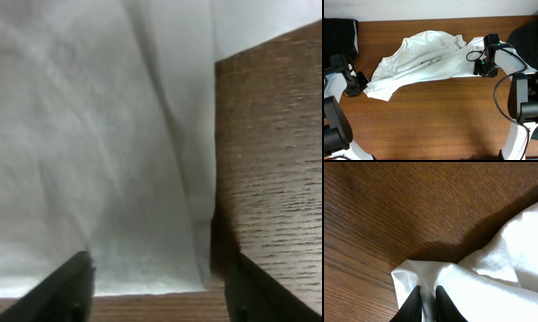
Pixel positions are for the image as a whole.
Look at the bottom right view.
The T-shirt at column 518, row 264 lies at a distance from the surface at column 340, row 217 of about 15 cm.
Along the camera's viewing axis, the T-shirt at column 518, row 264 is 13 cm out.
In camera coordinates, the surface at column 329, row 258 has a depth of 9 cm.
